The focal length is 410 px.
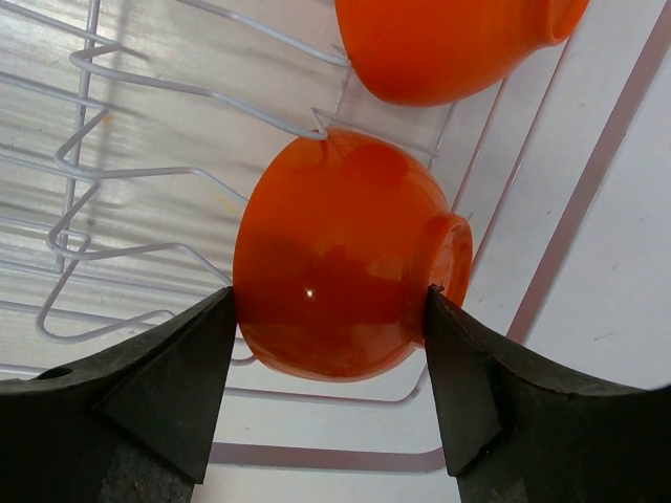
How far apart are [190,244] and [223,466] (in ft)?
0.55

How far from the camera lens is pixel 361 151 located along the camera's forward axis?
0.501 feet

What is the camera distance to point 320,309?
5.24 inches

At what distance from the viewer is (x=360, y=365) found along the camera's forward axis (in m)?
0.14

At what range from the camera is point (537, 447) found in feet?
0.20

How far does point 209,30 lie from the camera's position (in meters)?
0.20

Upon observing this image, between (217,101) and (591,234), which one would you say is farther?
(591,234)

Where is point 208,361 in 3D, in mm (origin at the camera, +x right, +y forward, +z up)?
(-40, 120, -33)

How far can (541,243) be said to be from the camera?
11.52 inches

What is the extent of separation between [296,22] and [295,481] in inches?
12.26

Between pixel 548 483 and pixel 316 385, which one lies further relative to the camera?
pixel 316 385

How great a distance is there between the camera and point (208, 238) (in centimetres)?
23.2

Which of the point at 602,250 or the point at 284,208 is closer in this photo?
the point at 284,208

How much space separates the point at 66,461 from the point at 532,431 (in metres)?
0.07

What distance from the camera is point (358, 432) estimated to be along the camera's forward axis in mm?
311

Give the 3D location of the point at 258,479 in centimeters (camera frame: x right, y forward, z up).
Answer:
(-6.4, 30.4, -17.1)

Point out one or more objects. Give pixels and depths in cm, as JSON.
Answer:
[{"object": "red-orange bowl", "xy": [336, 262], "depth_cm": 13.2}]

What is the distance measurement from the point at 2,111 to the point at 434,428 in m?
0.34
